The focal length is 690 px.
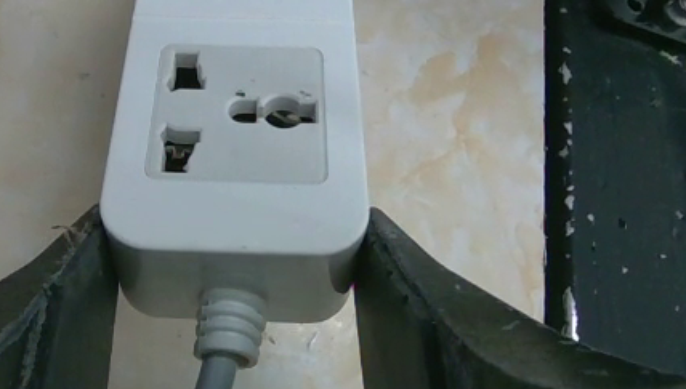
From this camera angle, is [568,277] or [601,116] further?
[601,116]

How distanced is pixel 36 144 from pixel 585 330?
0.175 m

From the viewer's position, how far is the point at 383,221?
138 millimetres

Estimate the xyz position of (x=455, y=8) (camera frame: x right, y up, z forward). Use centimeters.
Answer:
(4.2, 7.1, 26.9)

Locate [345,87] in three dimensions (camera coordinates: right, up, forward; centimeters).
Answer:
(0.0, 2.1, 13.8)

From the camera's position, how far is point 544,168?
25.3 centimetres

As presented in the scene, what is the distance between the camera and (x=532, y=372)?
0.232 ft

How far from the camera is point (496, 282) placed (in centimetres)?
22.7

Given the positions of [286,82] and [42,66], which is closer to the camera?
[286,82]

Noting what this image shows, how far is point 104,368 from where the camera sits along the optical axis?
0.124 meters

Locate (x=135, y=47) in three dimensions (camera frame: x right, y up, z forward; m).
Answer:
(-0.043, 0.031, 0.138)

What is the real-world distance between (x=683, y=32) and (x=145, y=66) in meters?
0.240

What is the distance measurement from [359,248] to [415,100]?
0.118 m

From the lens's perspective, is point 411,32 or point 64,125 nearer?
point 64,125

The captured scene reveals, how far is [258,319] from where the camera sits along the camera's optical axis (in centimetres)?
12.8

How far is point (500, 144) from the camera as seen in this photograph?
249 mm

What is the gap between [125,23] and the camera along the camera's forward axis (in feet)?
0.694

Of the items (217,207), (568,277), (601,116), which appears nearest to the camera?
(217,207)

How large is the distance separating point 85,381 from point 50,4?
14.2 centimetres

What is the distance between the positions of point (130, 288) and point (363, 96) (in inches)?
5.06

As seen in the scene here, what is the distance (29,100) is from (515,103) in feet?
0.551

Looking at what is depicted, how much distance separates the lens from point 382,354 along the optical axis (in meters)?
0.123

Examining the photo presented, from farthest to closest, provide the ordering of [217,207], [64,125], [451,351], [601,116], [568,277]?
[601,116], [568,277], [64,125], [217,207], [451,351]
